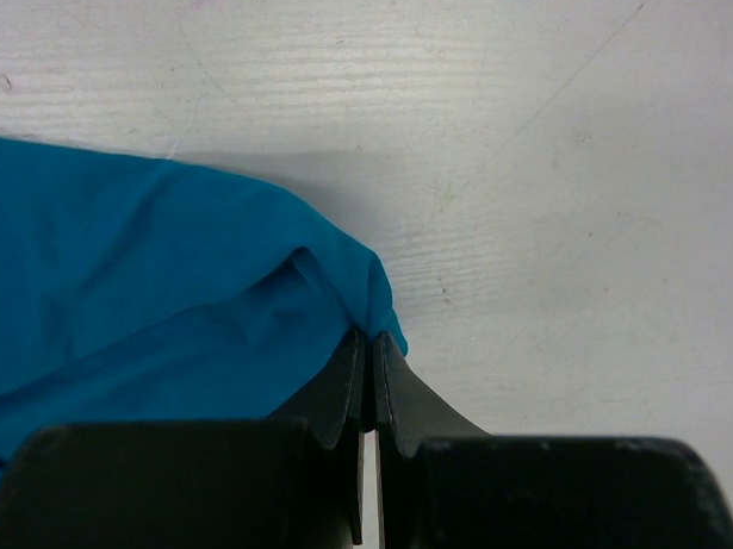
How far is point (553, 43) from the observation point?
17.3 centimetres

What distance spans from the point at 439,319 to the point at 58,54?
0.169 metres

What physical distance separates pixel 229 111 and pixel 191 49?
23 mm

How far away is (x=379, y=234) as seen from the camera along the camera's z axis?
18.7cm

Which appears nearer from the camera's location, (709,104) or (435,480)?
(435,480)

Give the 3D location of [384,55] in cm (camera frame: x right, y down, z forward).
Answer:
(0.6, -7.8, 16.8)

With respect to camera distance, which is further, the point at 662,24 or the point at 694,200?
the point at 694,200

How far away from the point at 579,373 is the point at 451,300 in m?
0.075

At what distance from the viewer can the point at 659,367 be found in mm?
219

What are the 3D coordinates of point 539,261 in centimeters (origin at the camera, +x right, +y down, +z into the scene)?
(7.3, -0.5, 19.7)

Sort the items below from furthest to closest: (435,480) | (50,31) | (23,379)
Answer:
(23,379) > (50,31) > (435,480)

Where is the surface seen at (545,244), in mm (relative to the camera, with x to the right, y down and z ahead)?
(75, -12, 195)

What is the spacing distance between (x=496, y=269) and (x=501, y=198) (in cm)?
3.0

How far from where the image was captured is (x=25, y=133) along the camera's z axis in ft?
0.541

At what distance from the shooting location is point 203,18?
0.524 feet

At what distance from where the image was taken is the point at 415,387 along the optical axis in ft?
0.318

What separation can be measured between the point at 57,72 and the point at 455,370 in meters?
0.189

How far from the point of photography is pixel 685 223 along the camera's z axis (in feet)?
0.651

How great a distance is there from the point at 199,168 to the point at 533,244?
13.4 centimetres

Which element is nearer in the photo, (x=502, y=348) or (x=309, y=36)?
(x=309, y=36)

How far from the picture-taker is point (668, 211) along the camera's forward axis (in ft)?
0.644

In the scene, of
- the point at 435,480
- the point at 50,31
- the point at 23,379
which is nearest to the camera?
the point at 435,480

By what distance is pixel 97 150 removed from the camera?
0.552ft
